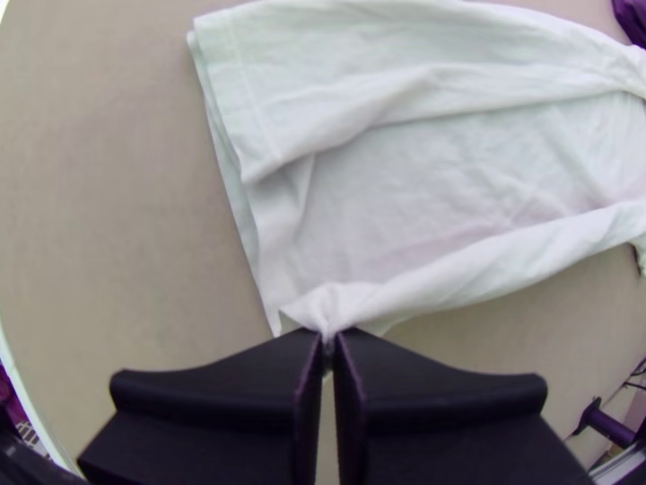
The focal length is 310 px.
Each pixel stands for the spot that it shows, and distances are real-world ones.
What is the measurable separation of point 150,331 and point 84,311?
0.175 ft

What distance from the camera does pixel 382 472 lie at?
0.032 meters

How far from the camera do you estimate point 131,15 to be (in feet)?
0.473

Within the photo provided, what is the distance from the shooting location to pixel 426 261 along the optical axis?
19.2 cm

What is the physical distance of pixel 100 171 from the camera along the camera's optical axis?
15.5 cm

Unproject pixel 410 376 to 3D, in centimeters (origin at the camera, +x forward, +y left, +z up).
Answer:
(5.2, -1.6, -2.5)

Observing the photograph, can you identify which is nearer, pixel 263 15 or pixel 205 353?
pixel 263 15

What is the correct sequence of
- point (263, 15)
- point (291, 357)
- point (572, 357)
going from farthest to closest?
1. point (572, 357)
2. point (263, 15)
3. point (291, 357)

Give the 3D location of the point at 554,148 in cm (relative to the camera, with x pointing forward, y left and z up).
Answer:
(20.2, -19.8, 8.2)

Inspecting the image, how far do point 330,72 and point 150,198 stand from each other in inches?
5.25

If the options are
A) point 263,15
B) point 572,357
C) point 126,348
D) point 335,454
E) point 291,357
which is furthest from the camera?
point 572,357

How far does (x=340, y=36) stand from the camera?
0.517ft

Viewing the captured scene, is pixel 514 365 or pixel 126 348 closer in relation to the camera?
pixel 126 348

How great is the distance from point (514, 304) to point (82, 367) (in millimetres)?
337

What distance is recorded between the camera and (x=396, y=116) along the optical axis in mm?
181

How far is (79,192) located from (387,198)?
0.200 metres

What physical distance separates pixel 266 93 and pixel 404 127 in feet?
0.289

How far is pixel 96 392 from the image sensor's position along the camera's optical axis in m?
0.165

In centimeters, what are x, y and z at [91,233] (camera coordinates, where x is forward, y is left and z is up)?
(15.7, 14.7, 0.7)

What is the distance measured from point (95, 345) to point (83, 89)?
0.582 ft

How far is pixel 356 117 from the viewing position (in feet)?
0.582

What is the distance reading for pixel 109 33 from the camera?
14.3cm

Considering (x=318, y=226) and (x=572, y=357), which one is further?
(x=572, y=357)
